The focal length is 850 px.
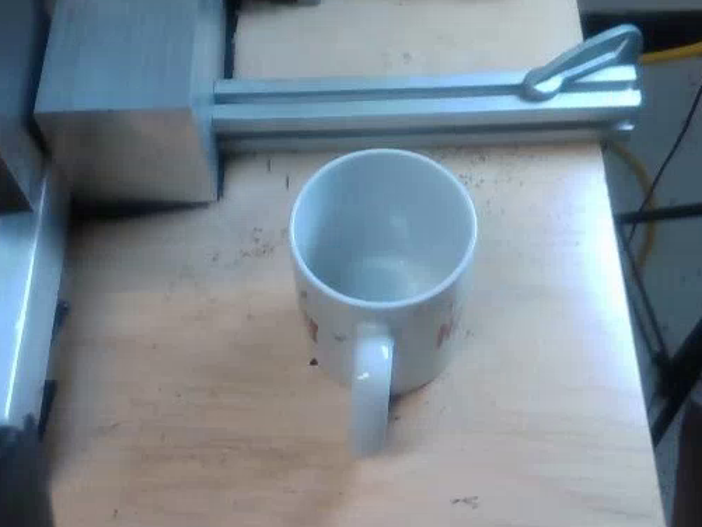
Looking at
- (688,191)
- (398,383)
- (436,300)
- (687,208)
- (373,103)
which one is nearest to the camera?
(436,300)

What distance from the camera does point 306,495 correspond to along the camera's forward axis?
1.330 ft

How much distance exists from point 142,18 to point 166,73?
0.042m

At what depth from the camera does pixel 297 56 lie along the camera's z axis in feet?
1.817

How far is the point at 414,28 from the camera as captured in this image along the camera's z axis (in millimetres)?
563

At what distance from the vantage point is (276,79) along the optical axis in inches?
19.79

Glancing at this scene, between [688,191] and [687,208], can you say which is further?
[688,191]

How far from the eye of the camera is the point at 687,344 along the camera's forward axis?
107.5 centimetres

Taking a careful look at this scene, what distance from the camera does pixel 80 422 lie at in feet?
1.404

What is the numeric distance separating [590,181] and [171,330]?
25.1cm

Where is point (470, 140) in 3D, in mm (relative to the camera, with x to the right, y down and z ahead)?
(70, -72, 507)

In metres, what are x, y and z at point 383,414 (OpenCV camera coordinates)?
(0.014, 0.064, 0.362)

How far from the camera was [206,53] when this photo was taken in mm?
483

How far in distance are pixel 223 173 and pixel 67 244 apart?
9.6 centimetres

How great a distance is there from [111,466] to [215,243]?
135 millimetres

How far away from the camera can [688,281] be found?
4.368ft

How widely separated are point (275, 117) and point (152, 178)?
0.077 metres

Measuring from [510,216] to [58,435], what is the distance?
26.8 centimetres

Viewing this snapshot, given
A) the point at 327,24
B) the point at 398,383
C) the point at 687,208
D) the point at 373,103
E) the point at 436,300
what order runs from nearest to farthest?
the point at 436,300 → the point at 398,383 → the point at 373,103 → the point at 327,24 → the point at 687,208

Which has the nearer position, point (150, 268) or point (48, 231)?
point (48, 231)

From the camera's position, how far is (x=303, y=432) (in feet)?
1.384

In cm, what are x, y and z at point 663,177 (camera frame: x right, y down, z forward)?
(52.6, -14.4, 145.5)

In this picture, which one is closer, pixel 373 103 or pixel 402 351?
pixel 402 351
